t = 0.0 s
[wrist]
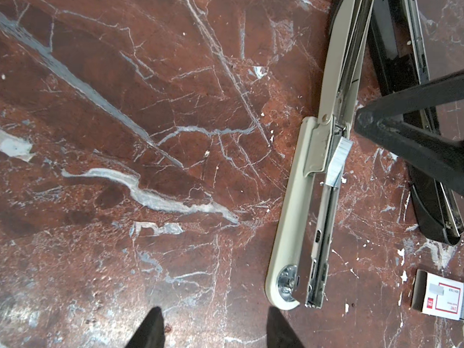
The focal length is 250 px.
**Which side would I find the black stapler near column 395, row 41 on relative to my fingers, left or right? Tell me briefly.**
Looks like right.

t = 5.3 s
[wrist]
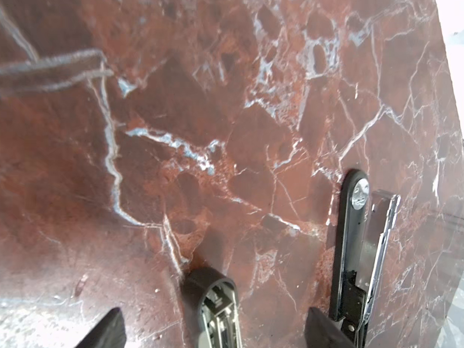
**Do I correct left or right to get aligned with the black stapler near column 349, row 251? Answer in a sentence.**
Pretty sure it's right.

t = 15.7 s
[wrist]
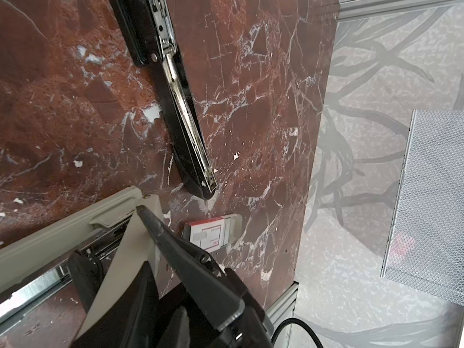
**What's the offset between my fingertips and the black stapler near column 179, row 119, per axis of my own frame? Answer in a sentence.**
Travel 3 centimetres to the left, 3 centimetres up and 16 centimetres forward.

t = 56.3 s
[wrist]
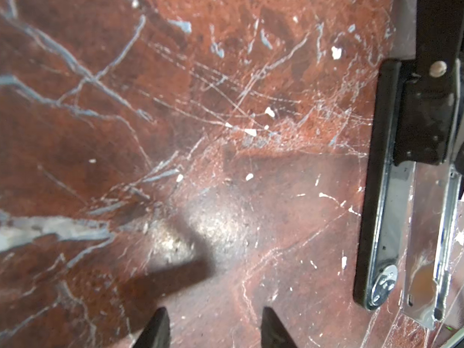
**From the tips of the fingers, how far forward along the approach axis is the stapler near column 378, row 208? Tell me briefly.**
Estimated 6 centimetres.

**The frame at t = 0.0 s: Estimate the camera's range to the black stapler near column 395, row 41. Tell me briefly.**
Somewhere near 24 centimetres.

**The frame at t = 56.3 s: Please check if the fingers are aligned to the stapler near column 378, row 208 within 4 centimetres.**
No

